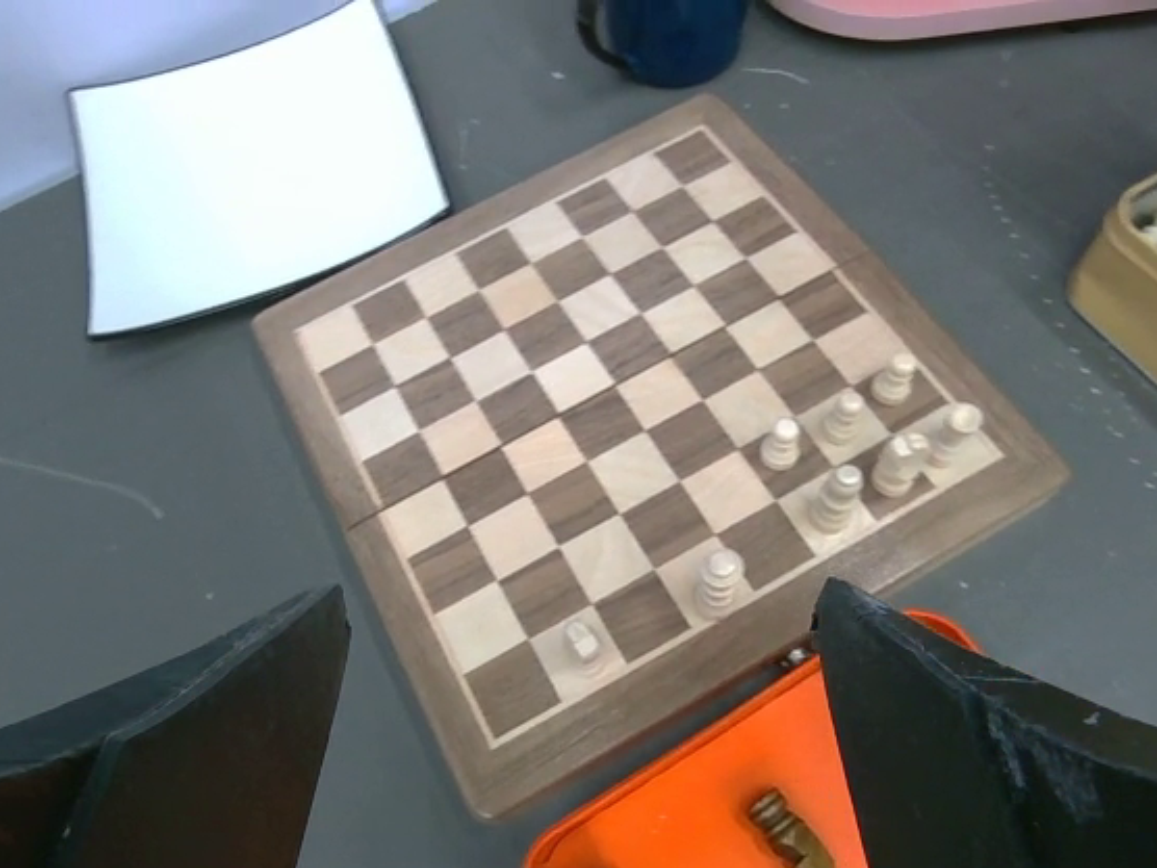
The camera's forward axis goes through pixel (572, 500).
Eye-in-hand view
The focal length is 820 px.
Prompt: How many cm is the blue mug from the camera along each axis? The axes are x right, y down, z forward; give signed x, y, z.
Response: [5.9, -26.5, 46.7]

